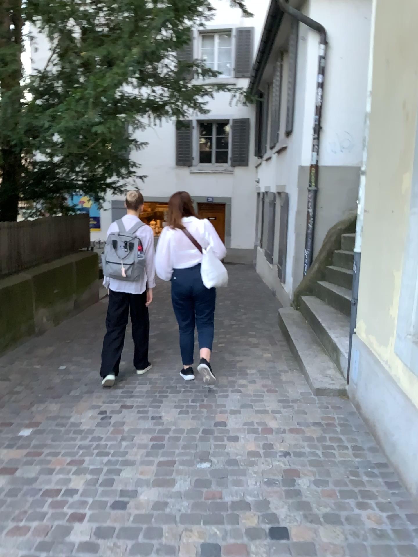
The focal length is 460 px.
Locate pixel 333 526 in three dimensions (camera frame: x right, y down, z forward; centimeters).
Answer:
(58, 117, 214)

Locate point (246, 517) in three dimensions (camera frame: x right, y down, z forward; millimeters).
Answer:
(182, 1178, 2223)

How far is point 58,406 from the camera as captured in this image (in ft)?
11.9

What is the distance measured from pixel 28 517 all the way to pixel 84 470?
1.46 ft

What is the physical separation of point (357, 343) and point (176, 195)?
188 centimetres

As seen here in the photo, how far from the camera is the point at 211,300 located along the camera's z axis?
4.05 metres

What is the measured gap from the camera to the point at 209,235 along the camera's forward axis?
3.89 metres

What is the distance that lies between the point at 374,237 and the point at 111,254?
2.14 meters

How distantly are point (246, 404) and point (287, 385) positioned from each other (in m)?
0.54

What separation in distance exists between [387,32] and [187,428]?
280 cm

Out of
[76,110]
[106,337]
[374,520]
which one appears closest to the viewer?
[374,520]

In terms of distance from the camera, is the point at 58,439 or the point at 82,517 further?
the point at 58,439

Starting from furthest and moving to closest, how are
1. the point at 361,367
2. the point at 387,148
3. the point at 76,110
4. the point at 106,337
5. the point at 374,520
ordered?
the point at 106,337 → the point at 76,110 → the point at 361,367 → the point at 387,148 → the point at 374,520

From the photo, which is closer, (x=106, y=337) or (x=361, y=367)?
(x=361, y=367)

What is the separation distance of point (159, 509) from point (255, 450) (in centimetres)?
75

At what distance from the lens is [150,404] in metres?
3.60

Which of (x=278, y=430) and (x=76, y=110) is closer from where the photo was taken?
(x=278, y=430)

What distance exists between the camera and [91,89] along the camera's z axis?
3.81 metres

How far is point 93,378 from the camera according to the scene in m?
4.25

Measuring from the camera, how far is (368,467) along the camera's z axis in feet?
8.55

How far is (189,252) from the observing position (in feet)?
12.8

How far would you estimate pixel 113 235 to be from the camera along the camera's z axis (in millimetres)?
3977

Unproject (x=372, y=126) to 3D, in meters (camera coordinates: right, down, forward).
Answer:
(1.04, -0.93, 2.93)
